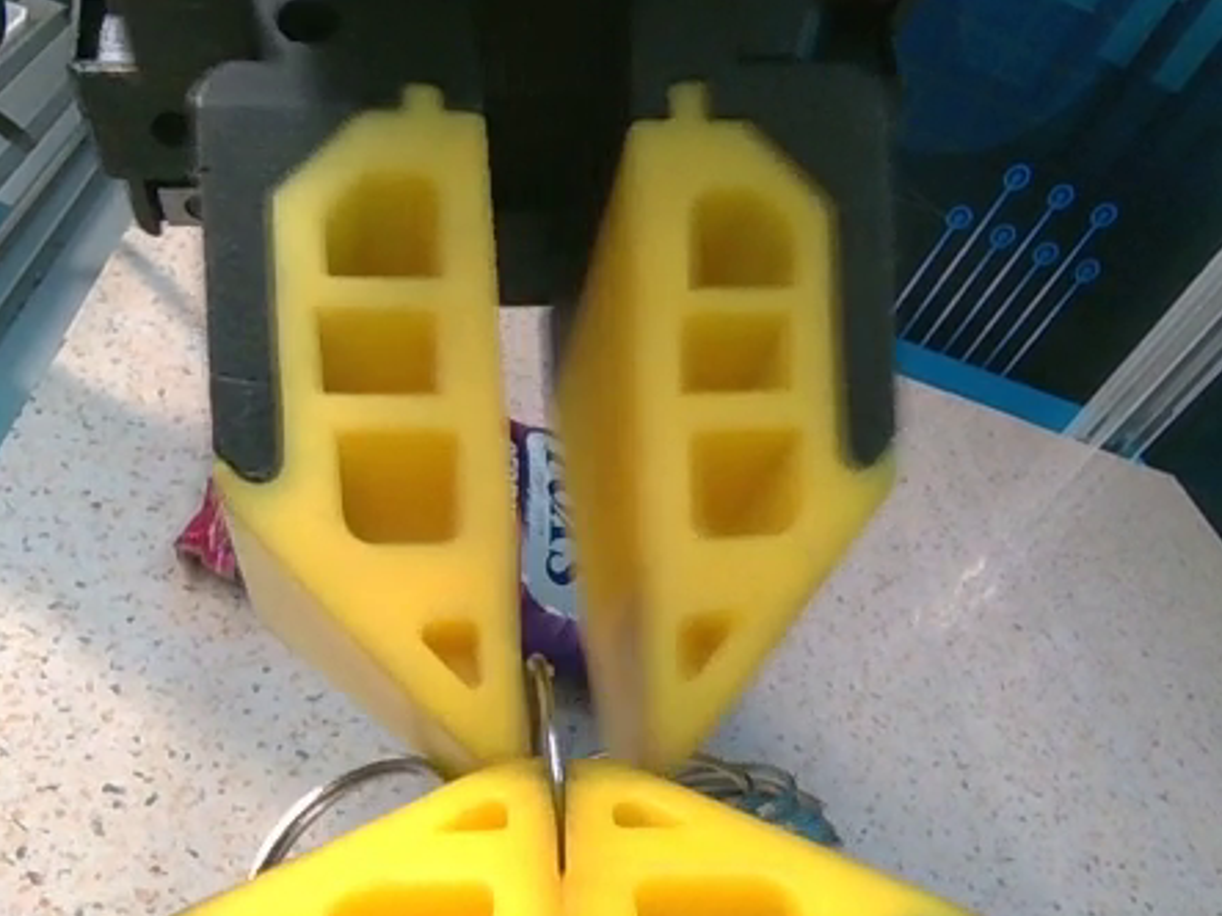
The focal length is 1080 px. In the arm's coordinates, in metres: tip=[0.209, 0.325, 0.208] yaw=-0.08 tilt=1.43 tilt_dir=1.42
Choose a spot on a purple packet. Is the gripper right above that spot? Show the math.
Purple packet: pixel (547, 544)
Going straight down, the gripper lands: below the picture
Offset right in the picture: about 0.073 m
Offset up in the picture: about 0.234 m
Picture right, in the arm's axes = (cos(yaw), sin(yaw)) = (cos(-0.08), sin(-0.08)) = (0.997, -0.080)
Picture up, in the arm's axes = (-sin(yaw), cos(yaw)) = (0.080, 0.997)
Move = offset right * picture right + offset up * picture up = 0.073 * (0.997, -0.080) + 0.234 * (0.080, 0.997) = (0.092, 0.227) m
Target = tip + move = (0.209, 0.325) + (0.092, 0.227) = (0.301, 0.552) m
Length of the move = sqrt(0.092^2 + 0.227^2) = 0.245 m
Lined up (within 0.02 m)? 0.245 >= 0.02, so no
